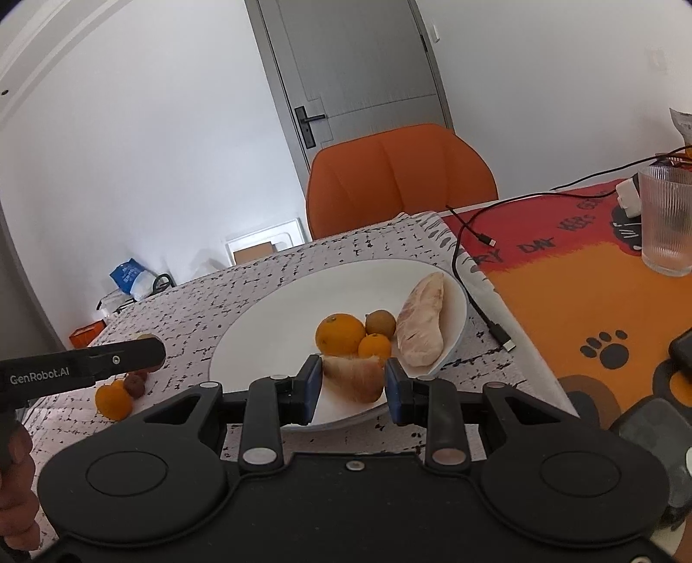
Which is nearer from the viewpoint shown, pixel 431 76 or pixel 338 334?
pixel 338 334

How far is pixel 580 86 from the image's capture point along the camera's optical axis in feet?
1.781

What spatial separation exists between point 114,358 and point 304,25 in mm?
1851

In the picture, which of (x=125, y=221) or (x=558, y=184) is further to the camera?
(x=125, y=221)

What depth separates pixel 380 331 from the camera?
0.246 metres

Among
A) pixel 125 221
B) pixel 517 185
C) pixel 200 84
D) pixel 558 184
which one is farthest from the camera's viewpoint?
pixel 125 221

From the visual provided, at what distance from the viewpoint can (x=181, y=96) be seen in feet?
4.627

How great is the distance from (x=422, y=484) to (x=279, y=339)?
0.846 feet

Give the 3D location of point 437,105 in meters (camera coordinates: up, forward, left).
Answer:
(0.988, 1.529, -0.449)

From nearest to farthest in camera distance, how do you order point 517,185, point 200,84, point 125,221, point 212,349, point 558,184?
point 212,349
point 558,184
point 517,185
point 200,84
point 125,221

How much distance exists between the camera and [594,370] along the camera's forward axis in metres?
0.174

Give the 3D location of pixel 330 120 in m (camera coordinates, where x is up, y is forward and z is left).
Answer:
(0.877, 1.550, 0.133)

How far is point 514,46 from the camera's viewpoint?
72.4cm

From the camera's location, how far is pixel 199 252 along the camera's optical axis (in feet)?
6.028

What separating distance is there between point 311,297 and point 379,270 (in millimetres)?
74

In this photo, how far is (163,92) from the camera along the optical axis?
1.384m

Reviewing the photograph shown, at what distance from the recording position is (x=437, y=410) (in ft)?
0.253

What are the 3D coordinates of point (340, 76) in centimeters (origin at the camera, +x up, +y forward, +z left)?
(110.1, 144.7, 8.0)

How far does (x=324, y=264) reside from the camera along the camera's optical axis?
1.478ft

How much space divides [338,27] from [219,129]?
0.867m

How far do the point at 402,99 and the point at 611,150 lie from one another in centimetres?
124.0

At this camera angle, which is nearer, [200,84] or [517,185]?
[517,185]

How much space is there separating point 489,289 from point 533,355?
0.295ft
